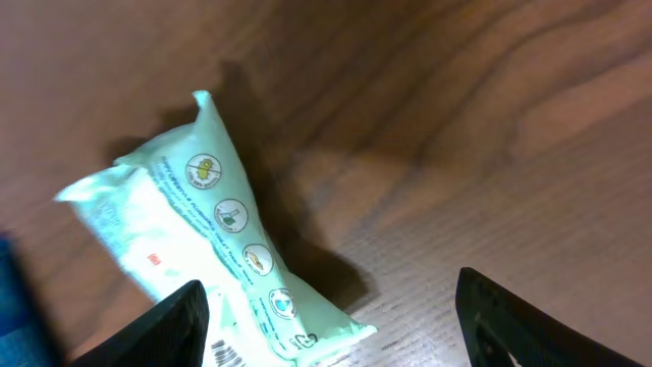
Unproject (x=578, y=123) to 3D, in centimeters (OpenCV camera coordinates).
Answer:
(10.4, -2.4, 13.3)

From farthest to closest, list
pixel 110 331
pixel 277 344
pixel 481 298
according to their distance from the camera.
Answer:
pixel 110 331
pixel 277 344
pixel 481 298

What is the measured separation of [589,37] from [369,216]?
0.370 ft

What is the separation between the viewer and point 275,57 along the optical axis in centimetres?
14.7

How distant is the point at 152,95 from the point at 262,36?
6.0 cm

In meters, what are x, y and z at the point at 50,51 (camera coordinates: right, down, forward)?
(-0.135, -0.065, 0.162)

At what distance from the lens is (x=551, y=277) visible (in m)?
0.14

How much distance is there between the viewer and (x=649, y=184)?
0.13m

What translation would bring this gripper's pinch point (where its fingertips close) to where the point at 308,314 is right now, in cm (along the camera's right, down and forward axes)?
(-0.5, 1.6, 3.1)

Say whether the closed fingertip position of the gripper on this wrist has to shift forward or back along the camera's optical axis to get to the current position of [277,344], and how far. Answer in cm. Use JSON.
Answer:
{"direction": "forward", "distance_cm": 2.9}

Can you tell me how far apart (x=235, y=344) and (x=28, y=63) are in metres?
0.17

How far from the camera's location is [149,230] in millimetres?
132

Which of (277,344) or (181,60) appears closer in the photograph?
(277,344)

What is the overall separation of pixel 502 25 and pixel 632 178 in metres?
0.08

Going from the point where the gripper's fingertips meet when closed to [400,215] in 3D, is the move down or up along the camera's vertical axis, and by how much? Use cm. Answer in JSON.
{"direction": "up", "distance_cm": 2.0}

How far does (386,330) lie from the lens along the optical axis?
153mm

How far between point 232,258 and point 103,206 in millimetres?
63

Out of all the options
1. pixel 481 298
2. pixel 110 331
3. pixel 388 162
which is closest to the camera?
pixel 481 298

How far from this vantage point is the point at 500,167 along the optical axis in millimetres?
139

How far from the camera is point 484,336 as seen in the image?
3.21 inches

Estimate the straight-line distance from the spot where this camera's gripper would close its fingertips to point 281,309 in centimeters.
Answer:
3.3

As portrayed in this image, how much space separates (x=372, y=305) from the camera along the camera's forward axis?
0.502ft

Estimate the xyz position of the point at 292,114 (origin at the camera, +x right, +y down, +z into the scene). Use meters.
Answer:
(-0.014, -0.030, 0.149)

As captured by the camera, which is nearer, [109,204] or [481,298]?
[481,298]

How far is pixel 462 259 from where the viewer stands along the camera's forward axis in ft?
0.48

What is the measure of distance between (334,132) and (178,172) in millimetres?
67
